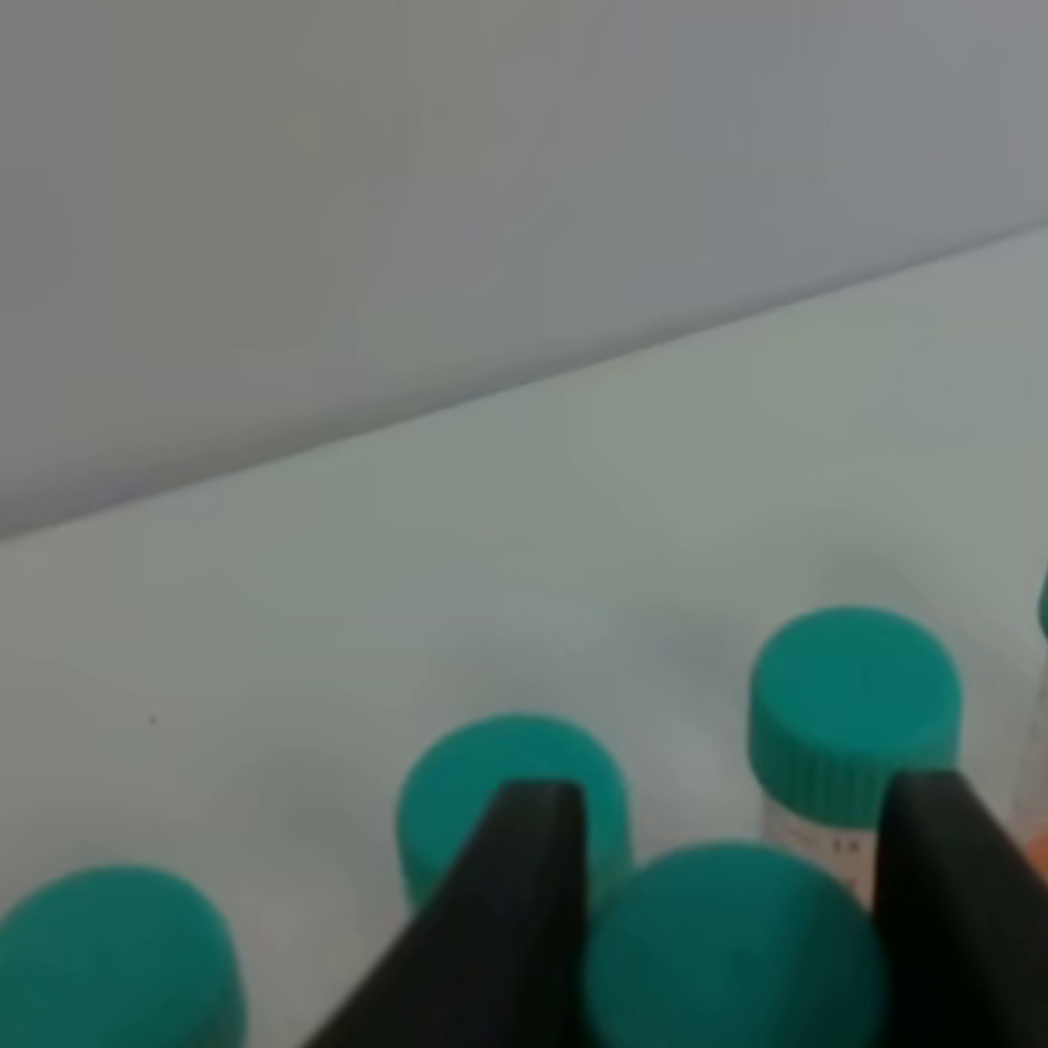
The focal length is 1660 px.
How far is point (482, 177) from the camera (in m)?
0.377
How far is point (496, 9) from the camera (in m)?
0.354
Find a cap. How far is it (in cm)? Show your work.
Location: (733, 964)
Endpoints: (584, 992), (887, 992)
Apparent span = 887 - 584 = 303 px
Real span ≈ 1.8 cm
Distance from the camera = focal length · real span / apparent span = 1660 · 1.8 / 303 = 9.9 cm
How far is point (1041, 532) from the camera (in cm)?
37.5
